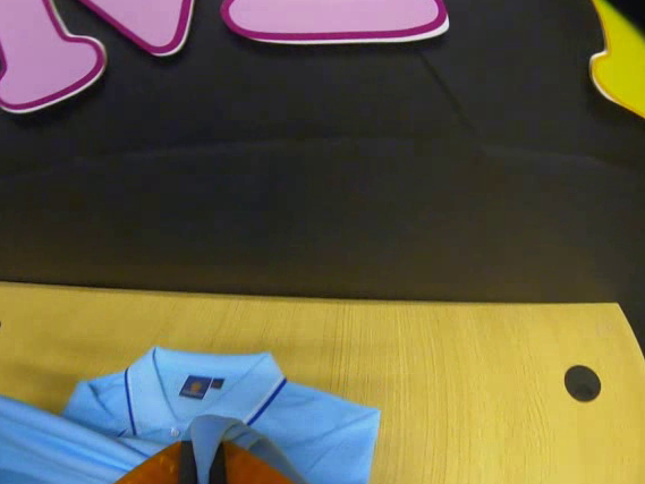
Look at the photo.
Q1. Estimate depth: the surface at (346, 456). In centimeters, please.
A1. 26.9 centimeters

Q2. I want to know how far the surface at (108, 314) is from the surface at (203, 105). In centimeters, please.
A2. 37.7 centimeters

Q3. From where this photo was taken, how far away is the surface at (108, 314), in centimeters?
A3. 44.4 centimeters

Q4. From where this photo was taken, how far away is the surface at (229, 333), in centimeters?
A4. 41.7 centimeters

